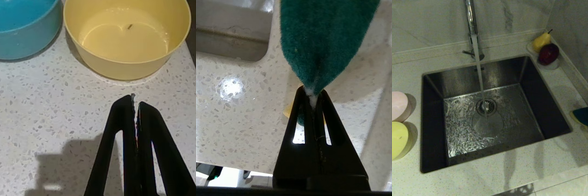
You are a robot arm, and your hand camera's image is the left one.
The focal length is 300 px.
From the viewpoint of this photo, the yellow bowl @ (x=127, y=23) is 35.0 cm away.
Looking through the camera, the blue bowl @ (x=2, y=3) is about 35.3 cm away.
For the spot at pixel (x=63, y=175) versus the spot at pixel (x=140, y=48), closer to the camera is the spot at pixel (x=63, y=175).
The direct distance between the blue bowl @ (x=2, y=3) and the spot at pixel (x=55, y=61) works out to 9.6 cm.
